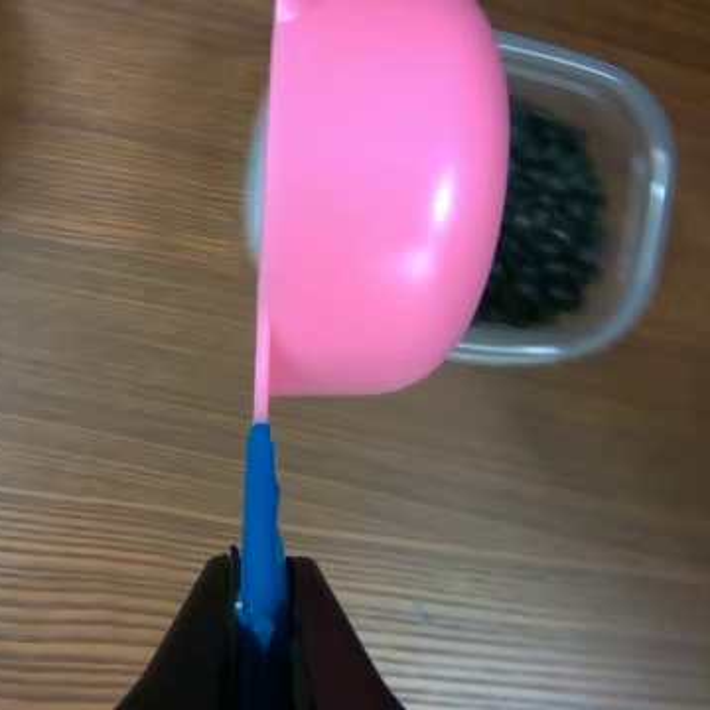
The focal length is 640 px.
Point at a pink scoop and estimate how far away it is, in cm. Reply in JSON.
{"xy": [385, 115], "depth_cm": 9.1}
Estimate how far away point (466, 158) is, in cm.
9.1
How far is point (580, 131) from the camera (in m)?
0.265
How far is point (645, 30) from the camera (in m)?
0.317
